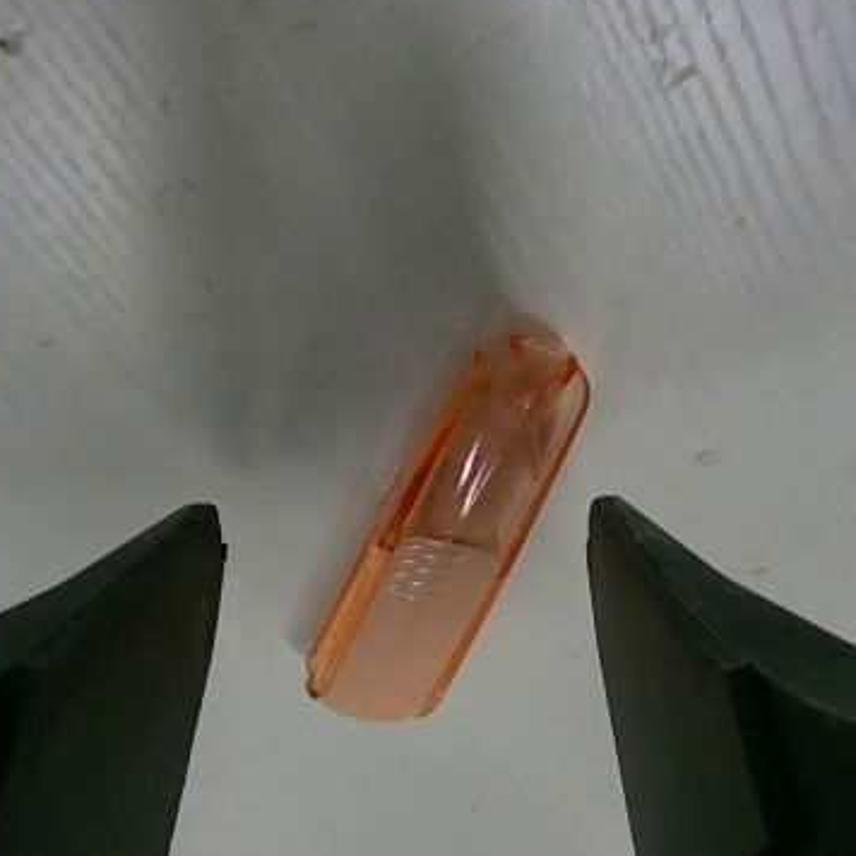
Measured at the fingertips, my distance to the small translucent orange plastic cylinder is 2 cm.
